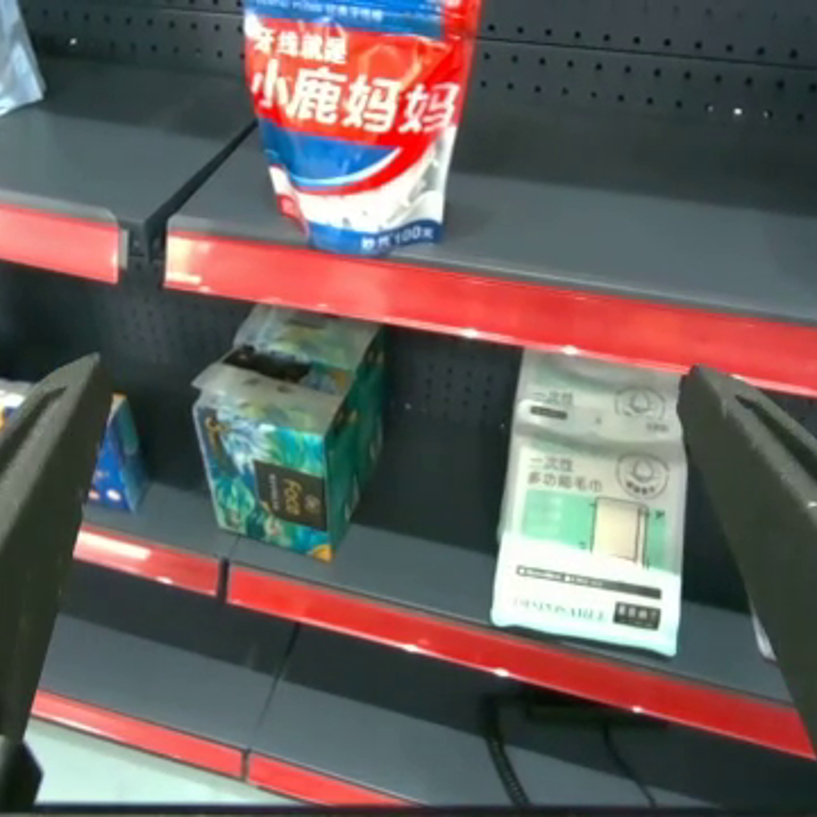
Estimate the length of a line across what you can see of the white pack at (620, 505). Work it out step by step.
Real size ≈ 17.0 cm
Edges: (504, 491), (684, 514)
Apparent size = √((684 − 504)² + (514 − 491)²) = 181 px
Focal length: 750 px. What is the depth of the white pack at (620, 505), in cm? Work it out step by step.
Distance from the camera = focal length × real size ÷ apparent size = 750 × 17.0 ÷ 181 = 70.4 cm
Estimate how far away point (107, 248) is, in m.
0.508
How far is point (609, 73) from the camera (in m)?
0.630
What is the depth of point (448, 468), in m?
0.845
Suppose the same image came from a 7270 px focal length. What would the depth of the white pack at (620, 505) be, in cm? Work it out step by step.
Distance from the camera = focal length × real size ÷ apparent size = 7270 × 17.0 ÷ 181 = 682.8 cm
